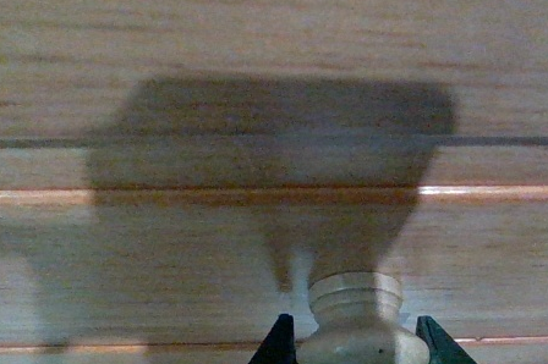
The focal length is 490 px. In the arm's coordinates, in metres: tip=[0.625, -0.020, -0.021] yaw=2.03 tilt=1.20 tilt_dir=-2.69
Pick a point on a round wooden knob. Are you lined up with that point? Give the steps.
Round wooden knob: at (360, 356)
Spot straight below the gripper: (351, 334)
Gap right in the image ≈ -0.001 m
Gap up in the image ≈ -0.013 m
Image right, in the arm's axes = (cos(yaw), sin(yaw)) = (cos(2.03), sin(2.03)) = (-0.443, 0.896)
Image up, in the arm's axes = (-sin(yaw), cos(yaw)) = (-0.896, -0.443)
Move = gap right × image right + gap up × image up = -0.001 × (-0.443, 0.896) + (-0.013) × (-0.896, -0.443) = (0.012, 0.005) m
Goal = tip + move = (0.625, -0.020) + (0.012, 0.005) = (0.637, -0.015) m
Distance to move = √(0.012² + 0.005²) = 0.013 m
Lined up (within 0.02 m)? 0.013 < 0.02, so yes
